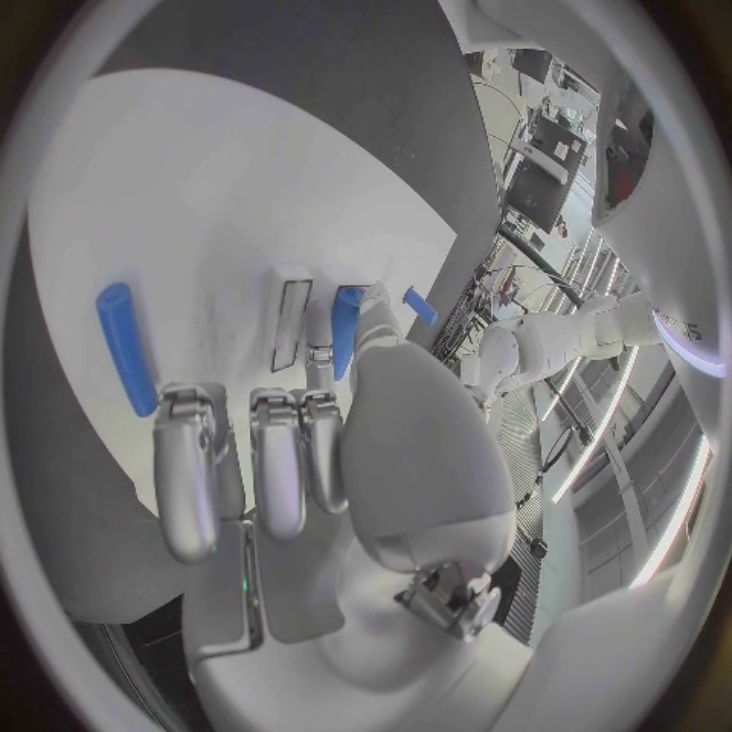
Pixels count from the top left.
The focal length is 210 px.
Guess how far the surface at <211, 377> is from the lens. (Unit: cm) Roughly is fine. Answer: 11
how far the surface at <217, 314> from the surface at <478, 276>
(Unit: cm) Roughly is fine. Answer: 74
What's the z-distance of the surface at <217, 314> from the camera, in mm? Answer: 90
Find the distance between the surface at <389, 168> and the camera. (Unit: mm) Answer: 116
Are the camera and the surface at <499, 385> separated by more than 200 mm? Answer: yes
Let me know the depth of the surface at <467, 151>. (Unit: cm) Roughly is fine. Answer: 17
